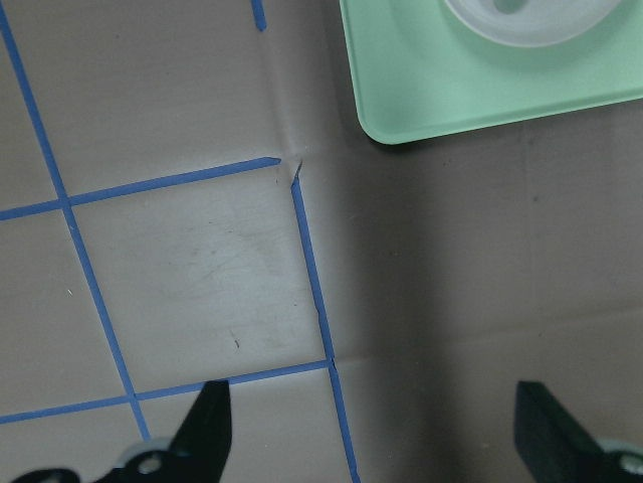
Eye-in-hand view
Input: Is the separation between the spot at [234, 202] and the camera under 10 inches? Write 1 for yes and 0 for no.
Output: 0
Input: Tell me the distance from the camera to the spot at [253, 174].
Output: ~19 inches
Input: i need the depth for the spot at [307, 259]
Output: ~20 inches
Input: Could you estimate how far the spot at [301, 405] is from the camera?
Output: ~21 inches
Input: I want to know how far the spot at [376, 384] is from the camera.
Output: ~21 inches
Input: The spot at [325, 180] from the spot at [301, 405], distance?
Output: ~10 inches
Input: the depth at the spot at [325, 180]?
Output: ~19 inches
